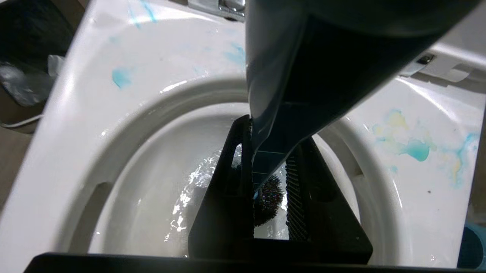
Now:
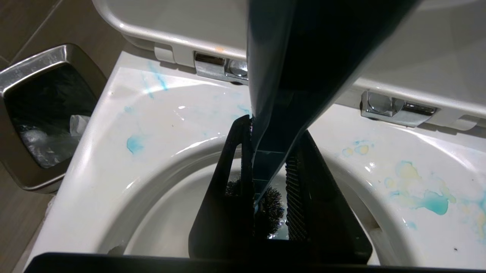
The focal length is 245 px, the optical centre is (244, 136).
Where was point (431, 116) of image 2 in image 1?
[426, 64]
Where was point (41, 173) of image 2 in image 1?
[20, 112]
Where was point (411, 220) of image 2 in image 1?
[393, 164]
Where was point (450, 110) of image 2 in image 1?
[446, 58]
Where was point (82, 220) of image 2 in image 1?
[67, 152]
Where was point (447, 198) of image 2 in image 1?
[429, 146]
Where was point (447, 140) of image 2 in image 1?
[437, 91]
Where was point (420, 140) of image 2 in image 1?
[413, 90]
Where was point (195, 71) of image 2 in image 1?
[186, 2]
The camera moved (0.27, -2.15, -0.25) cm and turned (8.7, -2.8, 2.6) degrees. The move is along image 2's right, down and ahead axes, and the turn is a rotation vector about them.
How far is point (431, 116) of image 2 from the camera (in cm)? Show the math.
Same point in image 1: (426, 64)
Lens distortion: small
With the camera's turn undone = (426, 64) rotated by (-8.7, 2.8, -2.6) degrees = (436, 93)
Shift in y = 93 − 116 = -23 px
Pixels from centre = 93 − 136 = -43 px
Depth = (focal length × move down − pixels from centre × move ahead) ÷ shift = (245 × (-2.15) − (-43) × (-0.25)) ÷ (-23) = (-526.75 − 10.75) ÷ (-23) = -537.5 ÷ (-23) = 23.4 cm
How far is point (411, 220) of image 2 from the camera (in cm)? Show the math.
Same point in image 1: (393, 164)
Lens distortion: small
With the camera's turn undone = (393, 164) rotated by (-8.7, 2.8, -2.6) degrees = (417, 197)
Shift in y = 197 − 220 = -23 px
Pixels from centre = 197 − 136 = 61 px
Depth = (focal length × move down − pixels from centre × move ahead) ÷ shift = (245 × (-2.15) − 61 × (-0.25)) ÷ (-23) = (-526.75 − (-15.25)) ÷ (-23) = -511.5 ÷ (-23) = 22.2 cm
